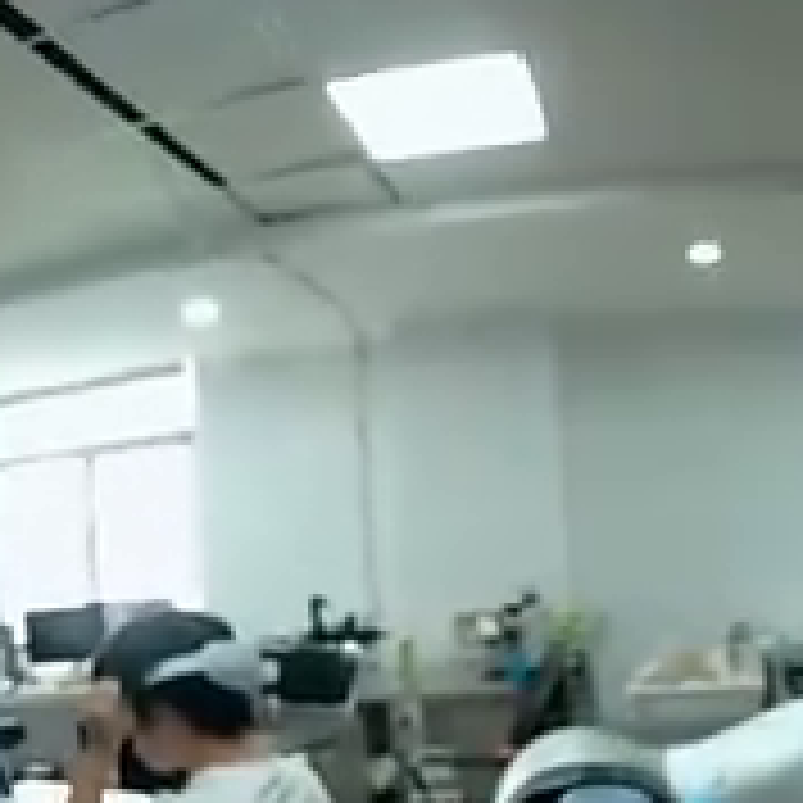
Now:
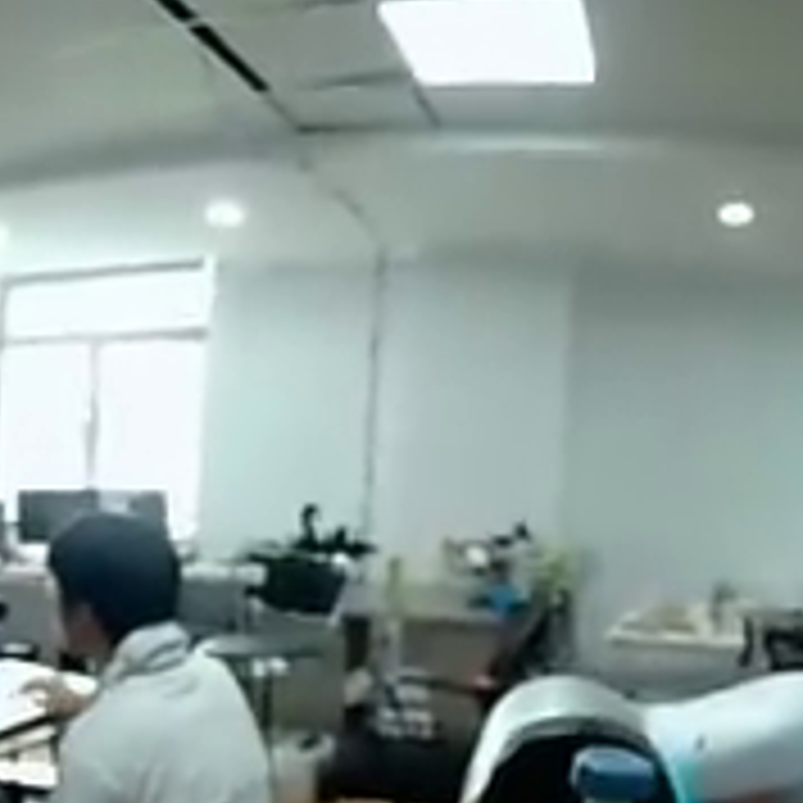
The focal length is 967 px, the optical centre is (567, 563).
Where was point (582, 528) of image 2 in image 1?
[591, 587]
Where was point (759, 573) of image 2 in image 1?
[773, 610]
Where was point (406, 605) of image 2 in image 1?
[421, 685]
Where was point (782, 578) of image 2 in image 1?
[796, 612]
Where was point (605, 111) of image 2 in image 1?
[563, 165]
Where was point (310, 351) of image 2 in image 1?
[299, 442]
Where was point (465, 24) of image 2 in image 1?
[413, 96]
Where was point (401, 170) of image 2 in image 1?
[367, 249]
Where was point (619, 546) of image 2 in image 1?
[629, 601]
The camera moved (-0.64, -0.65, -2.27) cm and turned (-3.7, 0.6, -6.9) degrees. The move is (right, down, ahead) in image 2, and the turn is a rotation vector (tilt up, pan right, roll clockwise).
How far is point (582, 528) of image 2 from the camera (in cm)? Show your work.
Same point in image 1: (591, 587)
Lens distortion: small
Corrected for the turn = (591, 587) rotated by (3.7, -0.6, 6.9) degrees = (582, 527)
Disparity in y = 527 - 528 = -1 px, too small to triangulate
Estimated depth: about 495.9 cm
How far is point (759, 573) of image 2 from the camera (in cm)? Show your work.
Same point in image 1: (773, 610)
Lens distortion: small
Corrected for the turn = (773, 610) rotated by (3.7, -0.6, 6.9) degrees = (759, 571)
Disparity in y = 571 - 573 = -2 px, too small to triangulate
Estimated depth: about 500.2 cm
